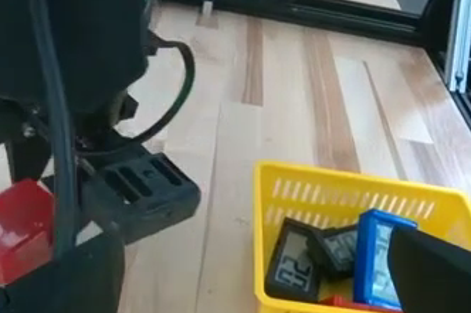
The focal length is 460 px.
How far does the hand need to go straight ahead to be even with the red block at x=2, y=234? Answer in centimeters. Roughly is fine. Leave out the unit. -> 13
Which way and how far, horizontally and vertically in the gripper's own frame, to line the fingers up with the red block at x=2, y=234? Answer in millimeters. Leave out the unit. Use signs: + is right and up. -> (-132, -65)
